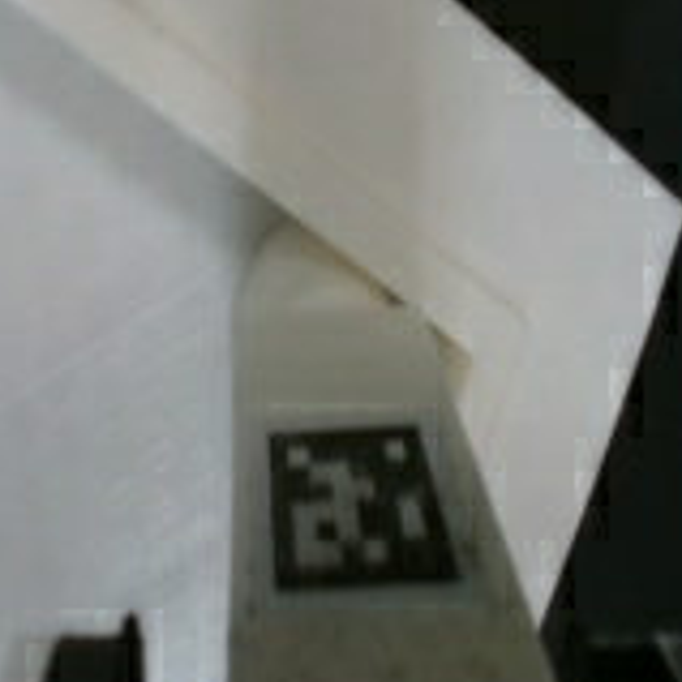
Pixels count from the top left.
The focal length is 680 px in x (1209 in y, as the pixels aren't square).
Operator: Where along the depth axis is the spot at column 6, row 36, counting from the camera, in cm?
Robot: 12.0 cm.
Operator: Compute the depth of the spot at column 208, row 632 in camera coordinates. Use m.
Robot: 0.152 m.
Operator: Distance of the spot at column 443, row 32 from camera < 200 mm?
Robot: Yes.
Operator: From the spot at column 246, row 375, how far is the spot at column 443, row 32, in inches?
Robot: 1.7 in.
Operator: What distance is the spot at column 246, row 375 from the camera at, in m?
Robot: 0.090 m.
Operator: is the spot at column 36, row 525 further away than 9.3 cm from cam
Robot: Yes.
